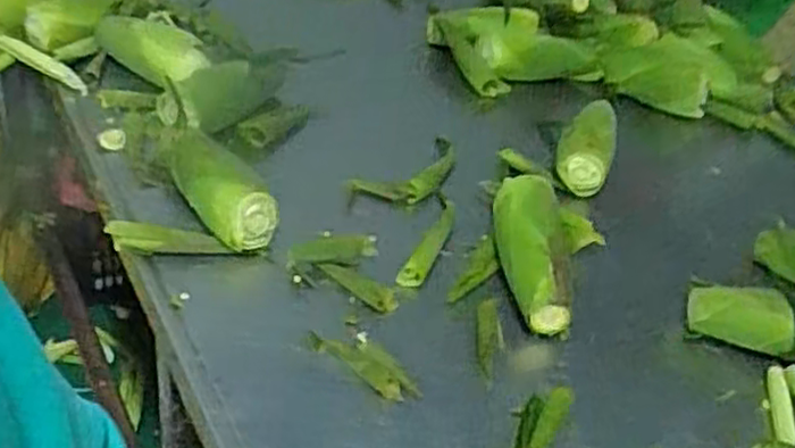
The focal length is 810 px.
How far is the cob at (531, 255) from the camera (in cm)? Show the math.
Edge pixels: (517, 175), (551, 336)
Physical size ≈ 18.1 cm
Size in pixels = √((551 − 517)² + (336 − 175)²) = 165 px
Distance = focal length × physical size ÷ size in pixels = 810 × 18.1 ÷ 165 = 88.9 cm
